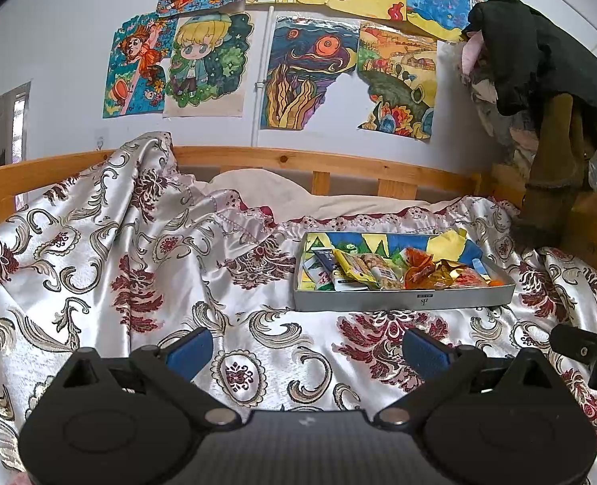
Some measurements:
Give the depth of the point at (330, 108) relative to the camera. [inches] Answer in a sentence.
The point at (330, 108) has a depth from the camera of 31.9 in.

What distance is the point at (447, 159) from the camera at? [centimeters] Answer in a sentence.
The distance from the camera to the point at (447, 159) is 84.7 cm.

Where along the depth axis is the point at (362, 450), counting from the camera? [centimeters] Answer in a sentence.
Measured from the camera, the point at (362, 450) is 4.6 cm away.

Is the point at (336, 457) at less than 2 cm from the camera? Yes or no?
No

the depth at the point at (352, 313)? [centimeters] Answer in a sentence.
Along the camera's viewing axis, the point at (352, 313) is 37.2 cm out.

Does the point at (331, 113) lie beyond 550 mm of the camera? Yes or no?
Yes

